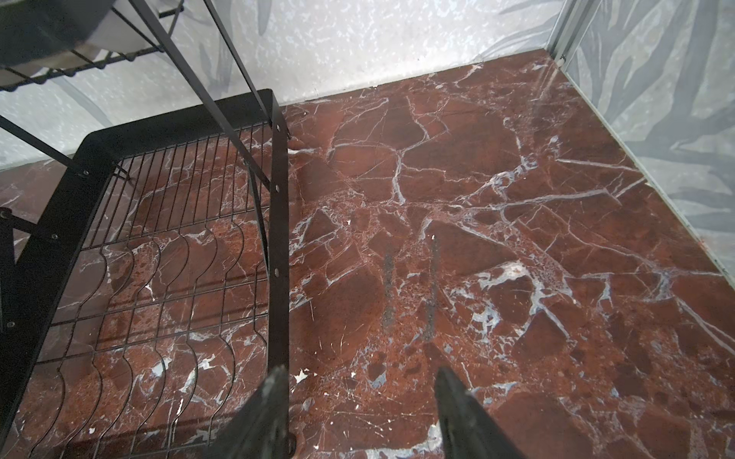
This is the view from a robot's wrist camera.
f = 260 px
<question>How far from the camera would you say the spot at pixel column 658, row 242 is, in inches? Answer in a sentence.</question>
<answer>The distance between the lens and the spot at pixel column 658, row 242 is 10.4 in.</answer>
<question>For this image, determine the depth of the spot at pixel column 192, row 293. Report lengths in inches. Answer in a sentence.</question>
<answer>The distance between the lens and the spot at pixel column 192, row 293 is 11.3 in.</answer>
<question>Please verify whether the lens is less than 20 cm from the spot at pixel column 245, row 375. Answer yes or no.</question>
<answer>No</answer>
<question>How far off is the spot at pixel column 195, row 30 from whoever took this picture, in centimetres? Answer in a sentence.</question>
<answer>The camera is separated from the spot at pixel column 195, row 30 by 38.3 cm.</answer>
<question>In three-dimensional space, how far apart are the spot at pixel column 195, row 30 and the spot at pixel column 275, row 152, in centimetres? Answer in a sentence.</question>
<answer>The estimated distance from the spot at pixel column 275, row 152 to the spot at pixel column 195, row 30 is 25.0 cm.</answer>
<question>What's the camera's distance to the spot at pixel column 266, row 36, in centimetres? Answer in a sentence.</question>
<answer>The z-distance from the camera to the spot at pixel column 266, row 36 is 39.8 cm.</answer>
